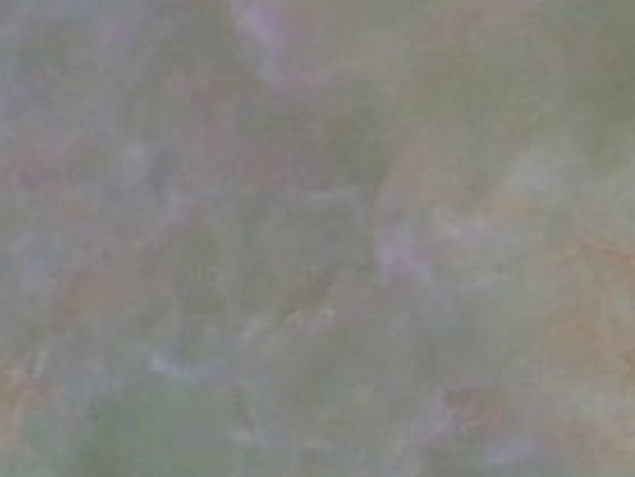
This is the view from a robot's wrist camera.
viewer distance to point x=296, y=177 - 24cm
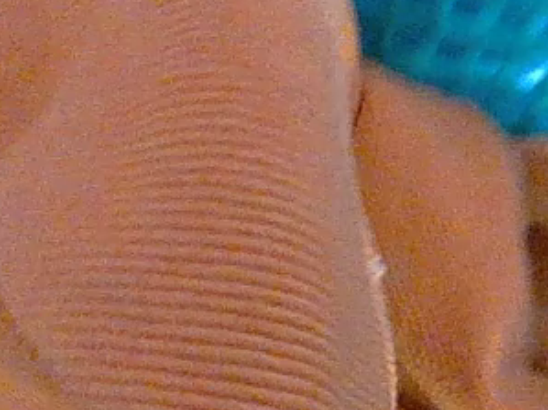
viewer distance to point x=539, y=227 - 19cm
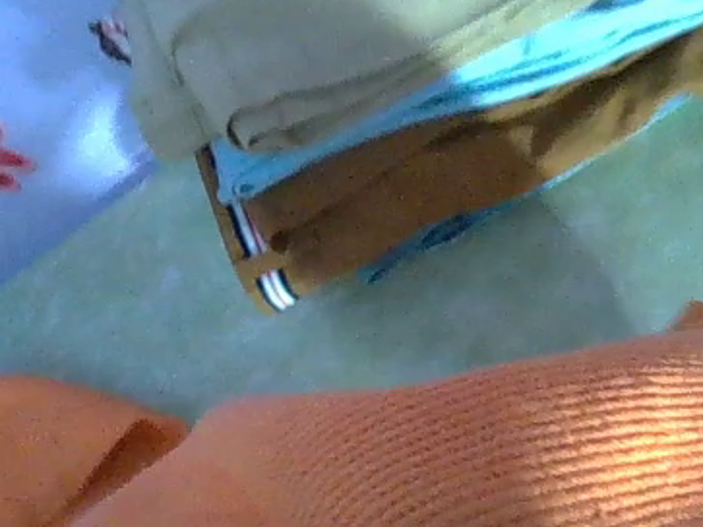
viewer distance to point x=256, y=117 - 35cm
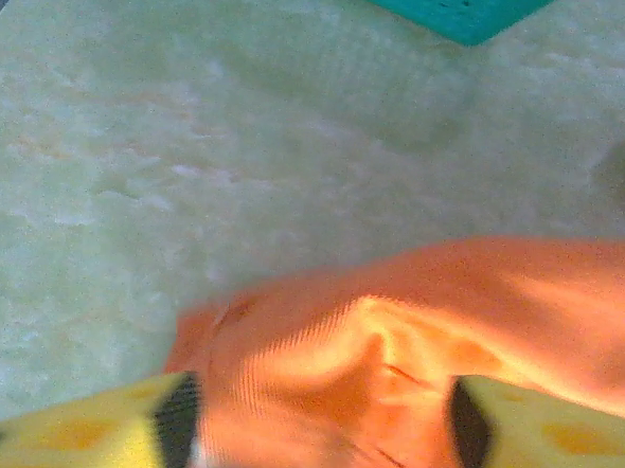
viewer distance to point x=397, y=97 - 28cm
